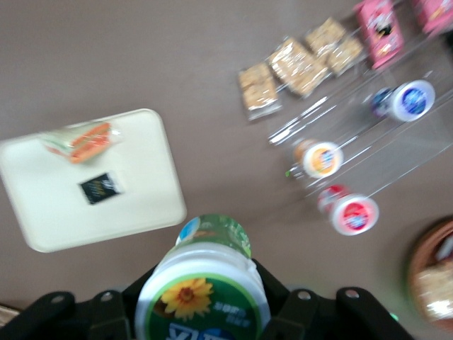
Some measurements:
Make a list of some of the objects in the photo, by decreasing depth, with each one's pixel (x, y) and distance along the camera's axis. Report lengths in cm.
white tray: [52, 212]; 62.9 cm
small black packet: [99, 188]; 61.7 cm
brown basket: [425, 250]; 59.3 cm
clear plastic tray: [348, 122]; 58.2 cm
wrapped sandwich: [79, 143]; 51.8 cm
pink snack package: [380, 28]; 48.7 cm
orange white bottle: [318, 159]; 42.9 cm
blue white bottle: [409, 101]; 41.1 cm

